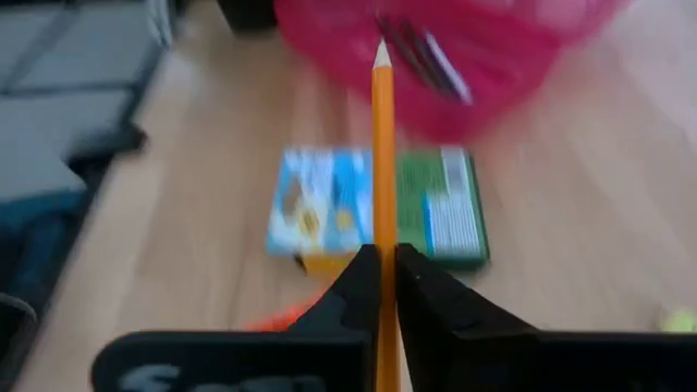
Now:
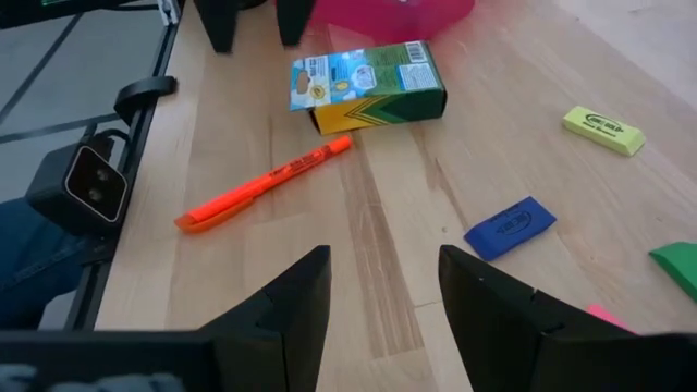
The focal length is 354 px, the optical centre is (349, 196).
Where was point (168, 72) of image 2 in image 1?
[136, 120]
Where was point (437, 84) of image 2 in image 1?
[479, 245]
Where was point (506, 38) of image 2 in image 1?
[581, 152]
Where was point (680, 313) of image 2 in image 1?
out of view
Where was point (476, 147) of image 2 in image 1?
hidden
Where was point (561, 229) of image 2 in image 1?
out of view
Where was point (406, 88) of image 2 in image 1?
[435, 248]
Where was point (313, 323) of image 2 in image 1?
on the gripper
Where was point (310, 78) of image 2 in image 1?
[304, 193]
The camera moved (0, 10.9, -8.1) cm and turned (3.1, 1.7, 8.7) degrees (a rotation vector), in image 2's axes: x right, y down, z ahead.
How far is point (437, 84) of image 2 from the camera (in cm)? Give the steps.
Same point in image 1: (479, 245)
Lens distortion: small
Corrected for the turn = (479, 245) rotated by (-3.1, -1.7, -8.7) degrees = (475, 245)
Parallax in y = 245 - 84 = 161 px
Pixels from centre = 245 - 196 = 49 px
Depth = (focal length × move down - pixels from centre × move ahead) / parallax = (354 × 10.9 - 49 × (-8.1)) / 161 = (3858.6 - (-396.9)) / 161 = 4255.5 / 161 = 26.4 cm
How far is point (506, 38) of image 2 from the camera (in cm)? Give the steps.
Same point in image 1: (581, 152)
Lens distortion: small
Corrected for the turn = (581, 152) rotated by (-3.1, -1.7, -8.7) degrees = (557, 139)
Parallax in y = 139 - 38 = 101 px
Pixels from centre = 139 - 196 = -57 px
Depth = (focal length × move down - pixels from centre × move ahead) / parallax = (354 × 10.9 - (-57) × (-8.1)) / 101 = (3858.6 - 461.7) / 101 = 3396.9 / 101 = 33.6 cm
